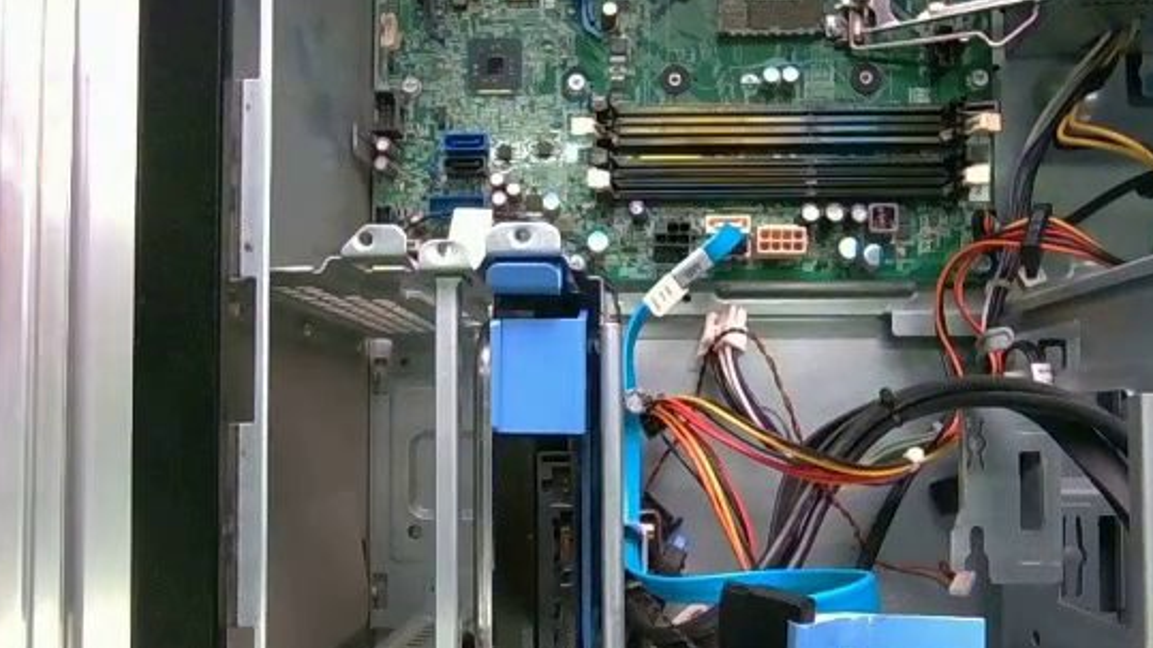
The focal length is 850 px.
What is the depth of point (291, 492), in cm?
25.8
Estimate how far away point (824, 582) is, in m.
0.21
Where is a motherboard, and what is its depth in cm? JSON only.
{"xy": [617, 58], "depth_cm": 33.7}
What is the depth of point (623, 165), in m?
0.33
